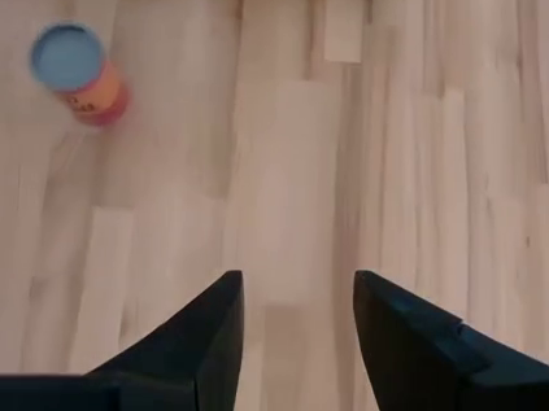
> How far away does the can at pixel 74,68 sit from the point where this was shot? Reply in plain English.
The z-distance from the camera to the can at pixel 74,68 is 14.6 inches.
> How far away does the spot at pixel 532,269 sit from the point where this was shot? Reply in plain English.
The z-distance from the camera to the spot at pixel 532,269 is 17.8 inches.
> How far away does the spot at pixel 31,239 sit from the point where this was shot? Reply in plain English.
The z-distance from the camera to the spot at pixel 31,239 is 16.2 inches.
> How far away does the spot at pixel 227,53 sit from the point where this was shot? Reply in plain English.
The z-distance from the camera to the spot at pixel 227,53 is 18.3 inches.
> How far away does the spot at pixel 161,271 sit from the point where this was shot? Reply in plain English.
The z-distance from the camera to the spot at pixel 161,271 is 16.5 inches.
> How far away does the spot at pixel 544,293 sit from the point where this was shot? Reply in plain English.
The z-distance from the camera to the spot at pixel 544,293 is 17.7 inches.
